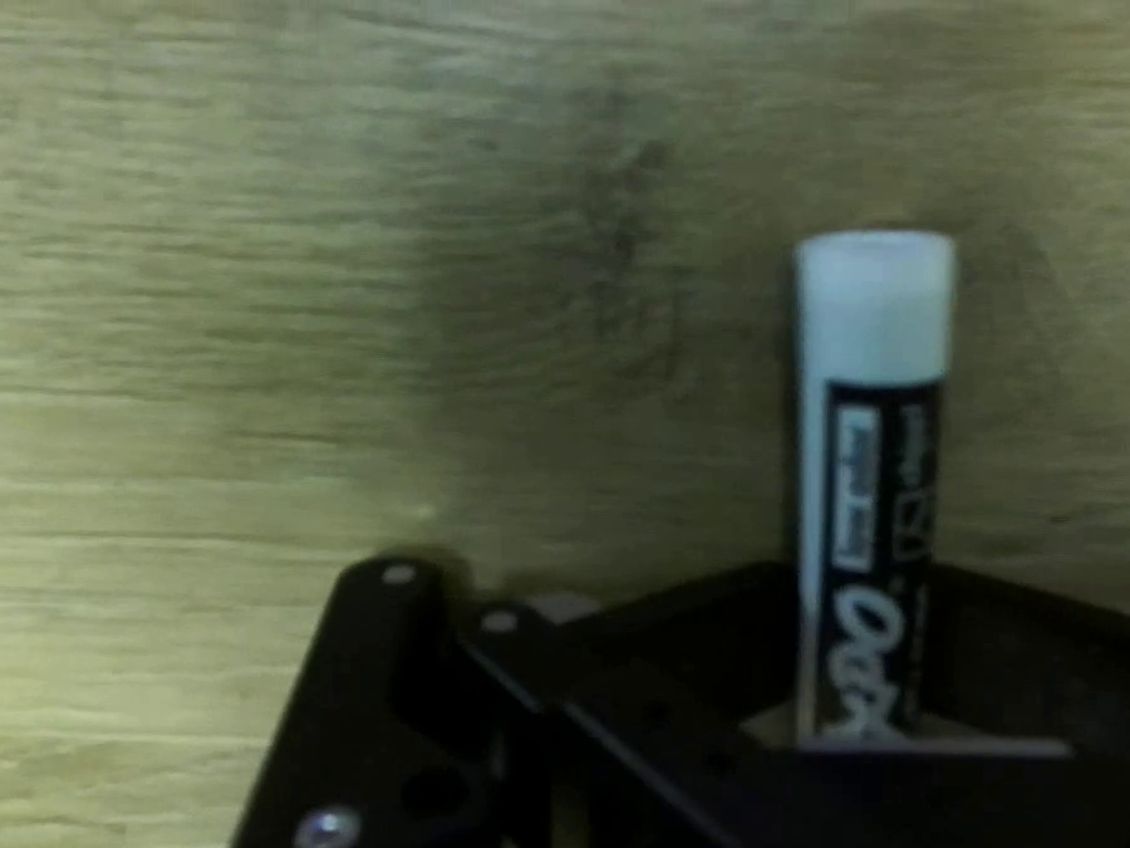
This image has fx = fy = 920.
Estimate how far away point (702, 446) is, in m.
0.13
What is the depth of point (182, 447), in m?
0.13
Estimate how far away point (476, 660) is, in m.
0.11
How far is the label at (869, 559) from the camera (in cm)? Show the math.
Physical size ≈ 1.5 cm
Endpoints: (824, 557), (930, 562)
Size in pixels = √((930 − 824)² + (562 − 557)²) = 106 px
Depth = focal length × physical size ÷ size in pixels = 920 × 1.5 ÷ 106 = 13.0 cm
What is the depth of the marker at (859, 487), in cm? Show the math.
Physical size ≈ 1.8 cm
Endpoints: (800, 487), (934, 487)
Size in pixels = 934 − 800 = 134 px
Depth = focal length × physical size ÷ size in pixels = 920 × 1.8 ÷ 134 = 12.4 cm
